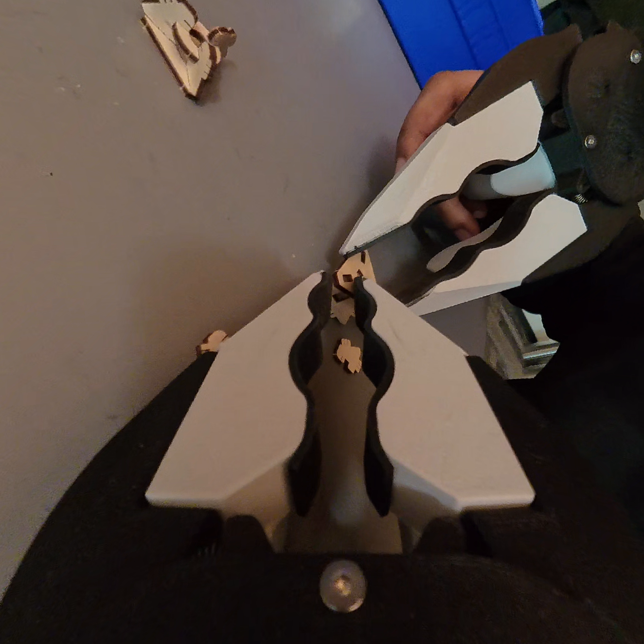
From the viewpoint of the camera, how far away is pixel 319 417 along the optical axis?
0.515 ft

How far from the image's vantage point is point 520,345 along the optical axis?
2.918 meters

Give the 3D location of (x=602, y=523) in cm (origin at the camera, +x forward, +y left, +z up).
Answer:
(5.8, -4.4, -3.1)

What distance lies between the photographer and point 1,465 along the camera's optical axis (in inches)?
3.38

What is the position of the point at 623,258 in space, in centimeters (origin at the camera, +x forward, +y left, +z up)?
(32.4, -26.7, 5.7)

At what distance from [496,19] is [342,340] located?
306 mm

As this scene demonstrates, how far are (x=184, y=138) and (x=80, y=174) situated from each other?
0.137ft

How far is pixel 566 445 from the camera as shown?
0.070m

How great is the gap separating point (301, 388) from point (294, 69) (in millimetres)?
189

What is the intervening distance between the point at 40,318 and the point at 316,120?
167 mm

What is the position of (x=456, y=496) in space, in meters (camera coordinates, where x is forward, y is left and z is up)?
(0.064, -0.023, -0.029)

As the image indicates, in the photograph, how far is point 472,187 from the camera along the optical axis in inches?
8.05

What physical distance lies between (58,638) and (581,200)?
214 millimetres

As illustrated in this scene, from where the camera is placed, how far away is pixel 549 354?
276.7cm

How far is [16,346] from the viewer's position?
9.2cm

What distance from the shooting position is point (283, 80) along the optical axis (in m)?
0.194

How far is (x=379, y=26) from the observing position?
0.316m
